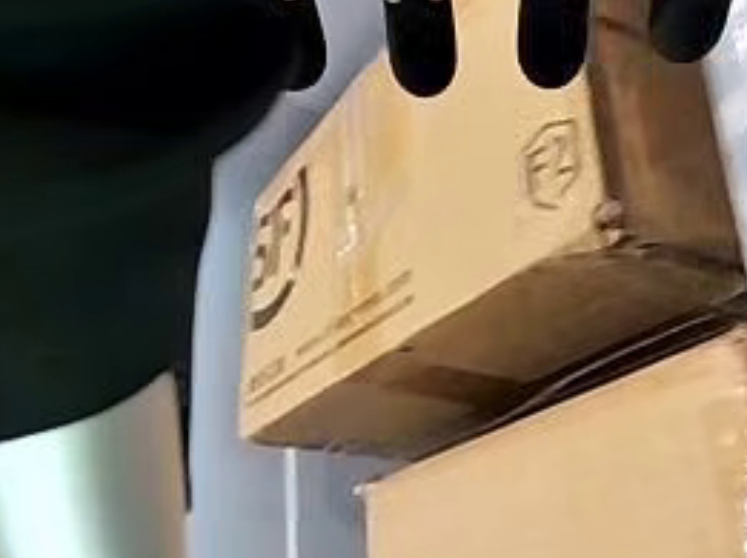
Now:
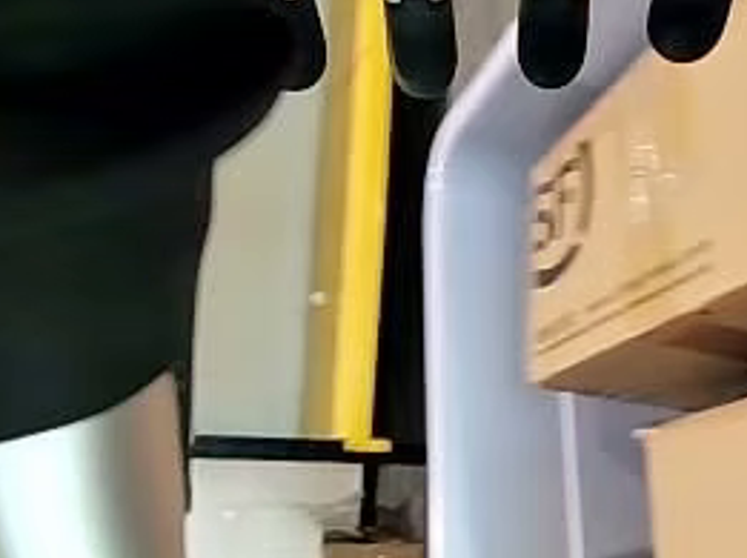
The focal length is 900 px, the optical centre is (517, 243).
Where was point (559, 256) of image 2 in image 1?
[274, 294]
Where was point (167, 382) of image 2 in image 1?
on the gripper
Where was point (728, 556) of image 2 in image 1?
out of view
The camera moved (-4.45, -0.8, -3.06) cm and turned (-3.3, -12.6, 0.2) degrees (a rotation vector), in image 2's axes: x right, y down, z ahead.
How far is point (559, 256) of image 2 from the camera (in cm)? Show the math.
Same point in image 1: (274, 294)
Lens distortion: small
Corrected for the turn = (274, 294) rotated by (3.3, 12.6, -0.2) degrees = (478, 242)
Parallax in x = 478 − 559 = -81 px
Pixels from centre = 478 − 517 = -39 px
Depth = (focal length × move right − pixels from centre × move ahead) / parallax = (900 × (-4.45) − (-39) × (-3.06)) / (-81) = (-4005 − 119.34) / (-81) = -4124.34 / (-81) = 50.9 cm
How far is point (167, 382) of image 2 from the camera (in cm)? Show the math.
Same point in image 1: it moves with the camera, so can't triangulate
Depth ≈ 6.9 cm
